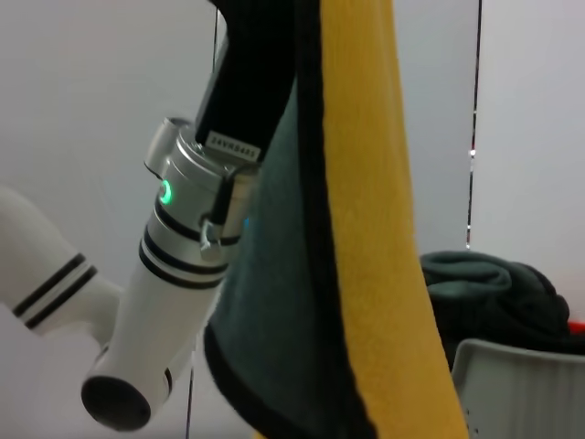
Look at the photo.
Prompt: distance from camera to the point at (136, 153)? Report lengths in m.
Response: Depth: 0.751 m.

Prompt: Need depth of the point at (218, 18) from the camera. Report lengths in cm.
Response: I'd say 78.6 cm.

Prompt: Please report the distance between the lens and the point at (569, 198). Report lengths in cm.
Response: It's about 67.5 cm away.

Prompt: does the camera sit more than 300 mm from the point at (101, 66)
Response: Yes.

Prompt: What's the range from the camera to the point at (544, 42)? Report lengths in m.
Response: About 0.719 m.

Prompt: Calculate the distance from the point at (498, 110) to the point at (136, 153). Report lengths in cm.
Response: I'd say 51.1 cm.

